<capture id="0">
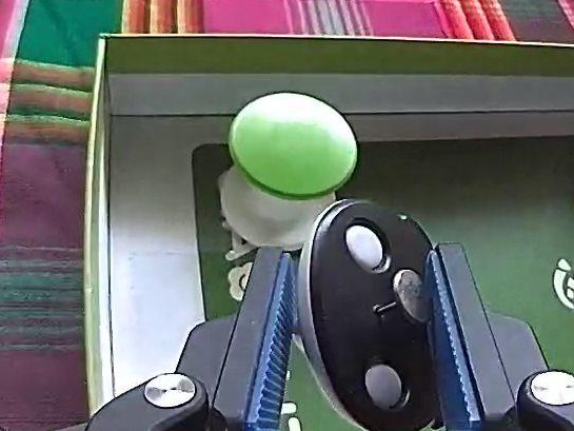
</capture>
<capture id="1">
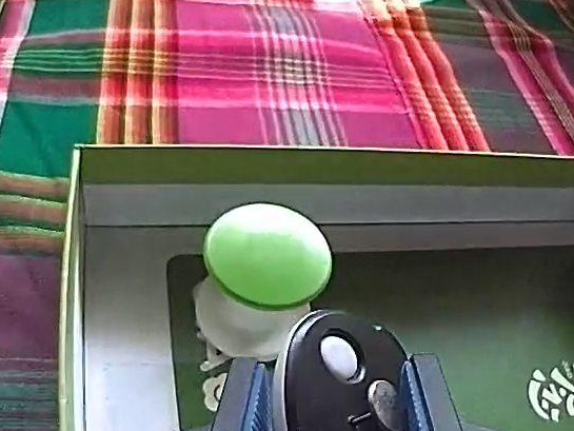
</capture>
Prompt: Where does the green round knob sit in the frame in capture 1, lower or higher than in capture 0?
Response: lower

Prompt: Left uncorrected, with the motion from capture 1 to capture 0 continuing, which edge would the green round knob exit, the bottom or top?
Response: top

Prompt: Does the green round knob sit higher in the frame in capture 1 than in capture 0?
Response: no

